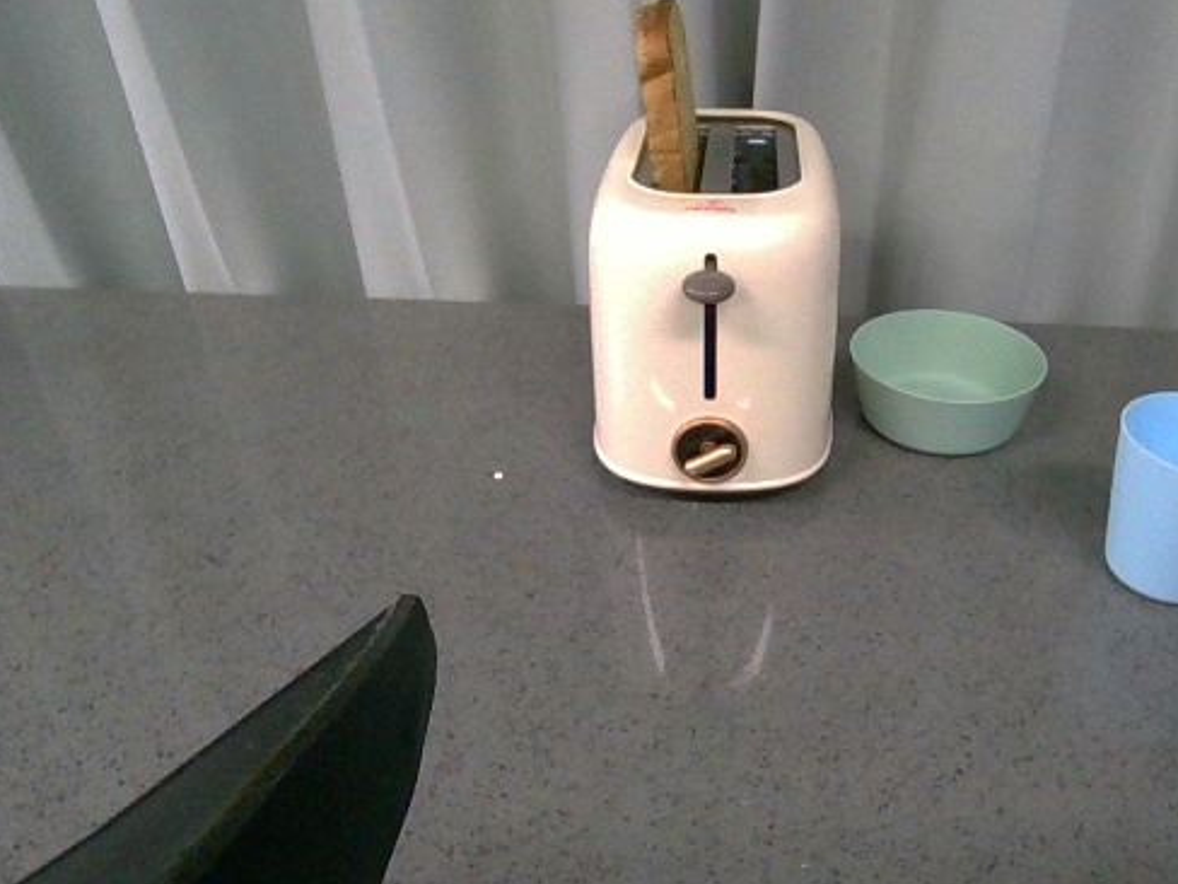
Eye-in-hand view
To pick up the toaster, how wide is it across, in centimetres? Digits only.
12.3
